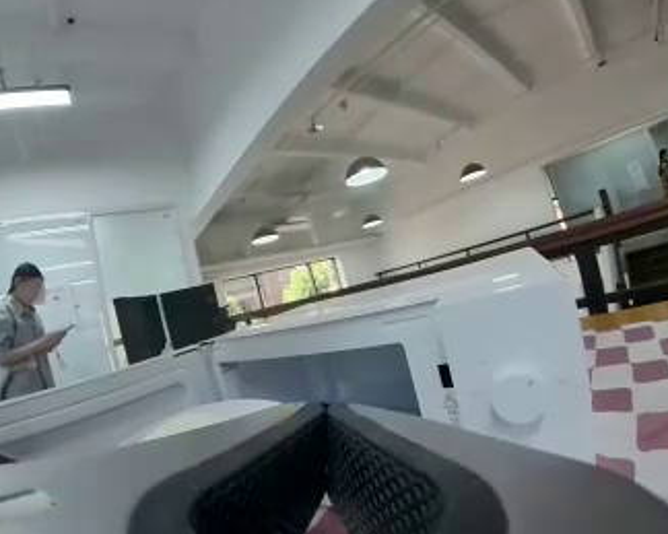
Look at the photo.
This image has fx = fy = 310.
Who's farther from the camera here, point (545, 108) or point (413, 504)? point (545, 108)
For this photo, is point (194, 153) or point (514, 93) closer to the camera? point (194, 153)
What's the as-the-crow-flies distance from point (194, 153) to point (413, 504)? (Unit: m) 3.31 metres
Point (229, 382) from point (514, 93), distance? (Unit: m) 5.64 metres
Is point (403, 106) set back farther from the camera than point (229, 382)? yes
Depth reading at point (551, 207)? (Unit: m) 4.03 metres
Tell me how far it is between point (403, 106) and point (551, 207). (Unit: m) 2.65 metres
